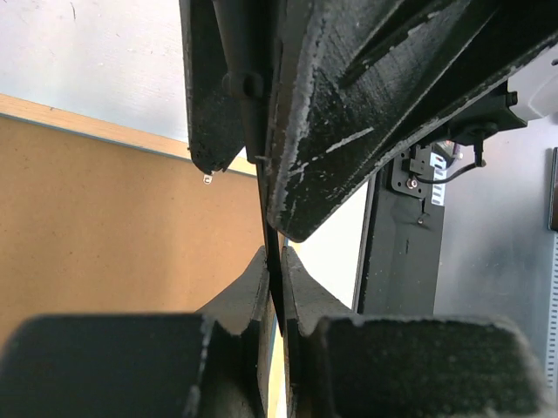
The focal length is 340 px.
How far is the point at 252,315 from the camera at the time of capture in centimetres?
7.7

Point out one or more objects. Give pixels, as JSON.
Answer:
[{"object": "thin dark shaft", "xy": [270, 235]}]

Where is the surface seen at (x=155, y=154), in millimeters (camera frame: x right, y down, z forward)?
(-112, -53, 304)

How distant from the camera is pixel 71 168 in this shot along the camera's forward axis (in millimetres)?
273

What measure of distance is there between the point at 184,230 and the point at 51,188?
0.110 metres

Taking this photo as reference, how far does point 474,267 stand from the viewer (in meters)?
0.538

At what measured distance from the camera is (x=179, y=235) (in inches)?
12.31

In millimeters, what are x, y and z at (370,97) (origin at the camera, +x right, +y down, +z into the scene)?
(18, -24, 69)

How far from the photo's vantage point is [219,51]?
0.321 feet

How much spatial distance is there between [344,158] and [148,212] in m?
0.261

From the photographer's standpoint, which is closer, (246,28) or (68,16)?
(246,28)

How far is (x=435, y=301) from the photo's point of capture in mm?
490

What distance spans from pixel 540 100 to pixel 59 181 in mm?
432

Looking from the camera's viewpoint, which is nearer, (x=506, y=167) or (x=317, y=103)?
(x=317, y=103)

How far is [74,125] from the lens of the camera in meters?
0.269

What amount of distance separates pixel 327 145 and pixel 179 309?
0.921 ft

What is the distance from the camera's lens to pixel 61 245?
0.269 metres

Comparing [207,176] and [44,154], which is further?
[207,176]
